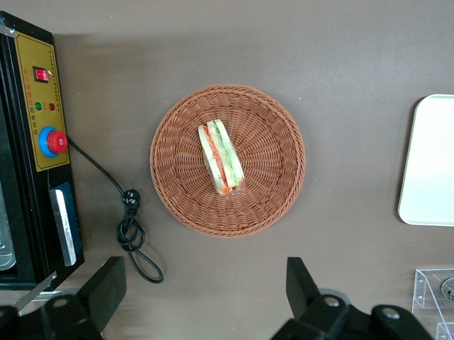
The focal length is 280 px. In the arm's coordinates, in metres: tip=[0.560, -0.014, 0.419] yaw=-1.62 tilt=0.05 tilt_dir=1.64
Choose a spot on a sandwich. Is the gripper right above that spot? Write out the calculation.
Sandwich: pixel (223, 163)
Spot straight below the gripper: (230, 174)
Gap right in the image ≈ -0.013 m
Gap up in the image ≈ 0.017 m
Image right, in the arm's axes = (cos(yaw), sin(yaw)) = (cos(-1.62), sin(-1.62)) = (-0.049, -0.999)
Image up, in the arm's axes = (-sin(yaw), cos(yaw)) = (0.999, -0.049)
Move = gap right * image right + gap up * image up = -0.013 * (-0.049, -0.999) + 0.017 * (0.999, -0.049) = (0.018, 0.012) m
Target = tip + move = (0.560, -0.014) + (0.018, 0.012) = (0.578, -0.002) m
Distance to move = sqrt(0.018^2 + 0.012^2) = 0.022 m
Lined up (within 0.02 m)? 0.022 >= 0.02, so no
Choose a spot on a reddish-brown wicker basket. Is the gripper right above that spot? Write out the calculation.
Reddish-brown wicker basket: pixel (264, 132)
Spot straight below the gripper: (230, 174)
Gap right in the image ≈ 0.064 m
Gap up in the image ≈ 0.065 m
Image right, in the arm's axes = (cos(yaw), sin(yaw)) = (cos(-1.62), sin(-1.62)) = (-0.049, -0.999)
Image up, in the arm's axes = (-sin(yaw), cos(yaw)) = (0.999, -0.049)
Move = gap right * image right + gap up * image up = 0.064 * (-0.049, -0.999) + 0.065 * (0.999, -0.049) = (0.062, -0.067) m
Target = tip + move = (0.560, -0.014) + (0.062, -0.067) = (0.622, -0.081) m
Distance to move = sqrt(0.062^2 + (-0.067)^2) = 0.091 m
Lined up (within 0.02 m)? 0.091 >= 0.02, so no
